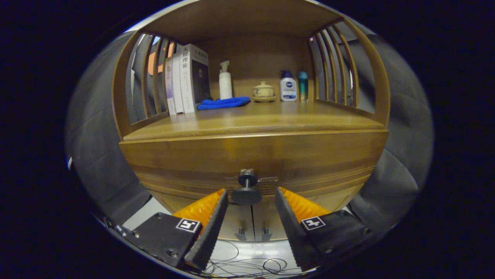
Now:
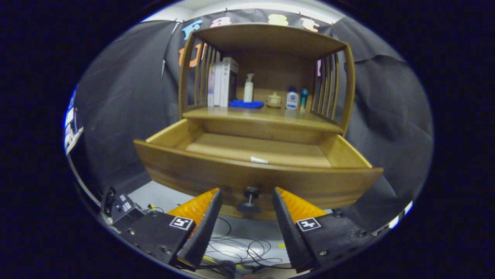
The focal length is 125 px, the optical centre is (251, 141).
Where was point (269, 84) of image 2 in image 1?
[254, 72]
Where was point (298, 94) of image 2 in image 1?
[295, 79]
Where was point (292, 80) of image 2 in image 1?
[284, 63]
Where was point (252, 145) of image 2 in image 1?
hidden
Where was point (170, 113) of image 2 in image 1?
hidden
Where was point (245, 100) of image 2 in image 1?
[222, 97]
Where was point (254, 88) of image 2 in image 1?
[233, 80]
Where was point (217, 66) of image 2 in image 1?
[174, 58]
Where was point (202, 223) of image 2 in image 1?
on the gripper
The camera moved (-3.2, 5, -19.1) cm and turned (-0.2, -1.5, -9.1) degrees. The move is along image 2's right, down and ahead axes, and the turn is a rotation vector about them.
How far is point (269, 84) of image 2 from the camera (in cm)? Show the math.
In image 1: (254, 72)
Lens distortion: too large to triangulate
Estimated depth ≈ 59.0 cm
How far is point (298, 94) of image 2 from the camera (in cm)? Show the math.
In image 1: (295, 79)
Lens distortion: too large to triangulate
Estimated depth ≈ 58.9 cm
